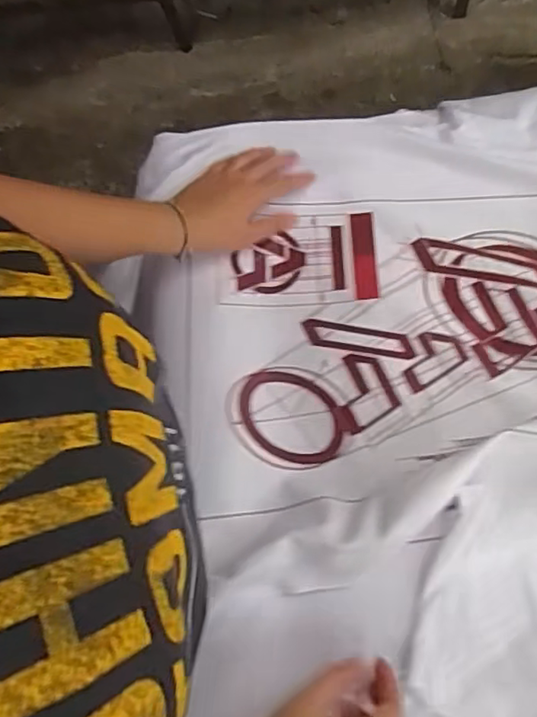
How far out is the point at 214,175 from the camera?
60.4 centimetres

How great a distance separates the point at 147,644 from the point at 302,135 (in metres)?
0.513

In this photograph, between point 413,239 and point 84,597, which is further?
point 413,239

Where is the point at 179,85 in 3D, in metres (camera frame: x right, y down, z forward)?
(-0.238, -0.783, 1.649)

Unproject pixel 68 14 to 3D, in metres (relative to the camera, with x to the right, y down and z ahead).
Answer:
(-0.514, -0.924, 1.568)

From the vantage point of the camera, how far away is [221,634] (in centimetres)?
53.4

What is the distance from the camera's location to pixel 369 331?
23.42 inches

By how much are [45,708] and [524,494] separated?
0.413m

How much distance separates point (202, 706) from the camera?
0.521 m

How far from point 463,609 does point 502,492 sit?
0.100 m

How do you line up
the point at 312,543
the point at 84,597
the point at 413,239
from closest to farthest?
1. the point at 84,597
2. the point at 312,543
3. the point at 413,239

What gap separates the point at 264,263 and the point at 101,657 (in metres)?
0.414

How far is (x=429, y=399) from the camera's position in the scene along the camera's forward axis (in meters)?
0.572

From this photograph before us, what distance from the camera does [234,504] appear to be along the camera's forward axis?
1.850 ft

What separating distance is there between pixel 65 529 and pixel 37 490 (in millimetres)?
20

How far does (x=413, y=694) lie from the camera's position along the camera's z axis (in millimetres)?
518

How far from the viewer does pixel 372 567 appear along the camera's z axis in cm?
54.9

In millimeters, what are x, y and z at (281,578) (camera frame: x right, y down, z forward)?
(21, 176, 546)

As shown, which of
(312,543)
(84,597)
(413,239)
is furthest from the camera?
(413,239)

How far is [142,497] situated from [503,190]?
487 mm

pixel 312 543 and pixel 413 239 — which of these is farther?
pixel 413 239

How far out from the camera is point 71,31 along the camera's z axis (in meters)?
1.633
